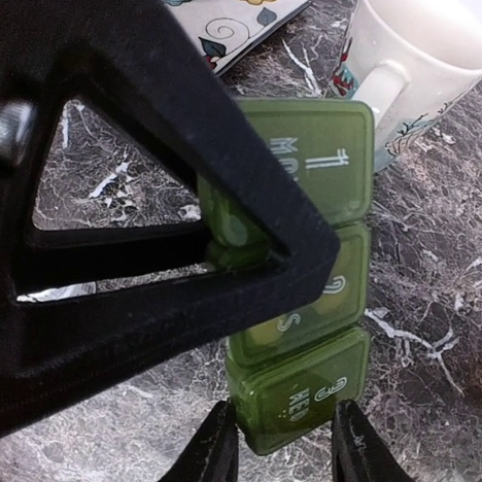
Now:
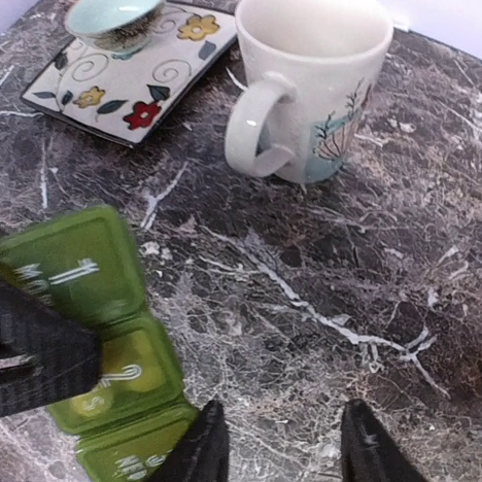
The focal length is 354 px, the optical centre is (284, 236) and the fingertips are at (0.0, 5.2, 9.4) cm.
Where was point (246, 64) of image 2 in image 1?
[359, 45]
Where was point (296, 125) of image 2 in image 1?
[386, 116]
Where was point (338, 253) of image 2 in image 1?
[382, 247]
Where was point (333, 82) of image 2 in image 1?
[443, 88]
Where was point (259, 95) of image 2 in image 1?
[383, 81]
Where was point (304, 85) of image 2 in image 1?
[418, 83]
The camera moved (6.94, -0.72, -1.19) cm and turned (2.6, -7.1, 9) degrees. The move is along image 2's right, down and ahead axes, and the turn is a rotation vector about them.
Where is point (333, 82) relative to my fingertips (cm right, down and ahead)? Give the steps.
In image 1: (443, 88)
Lens distortion: too large to triangulate
Estimated depth: about 17.4 cm
Right of the camera: about 2.6 cm
Down from the camera: about -8.1 cm
From the fingertips = (right, down, depth) - fingertips = (2.6, -8.1, 17.4) - (0.0, 5.2, 9.4) = (2.6, -13.3, 8.0) cm
Between the fingers? no
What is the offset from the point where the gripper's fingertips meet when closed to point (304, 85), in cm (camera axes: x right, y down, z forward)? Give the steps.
In image 1: (418, 83)
Lens distortion: too large to triangulate
Estimated depth: about 17.6 cm
Right of the camera: about 1.1 cm
Down from the camera: about -8.0 cm
From the fingertips = (right, down, depth) - fingertips = (1.1, -8.0, 17.6) - (0.0, 5.2, 9.4) = (1.1, -13.2, 8.2) cm
Between the fingers? no
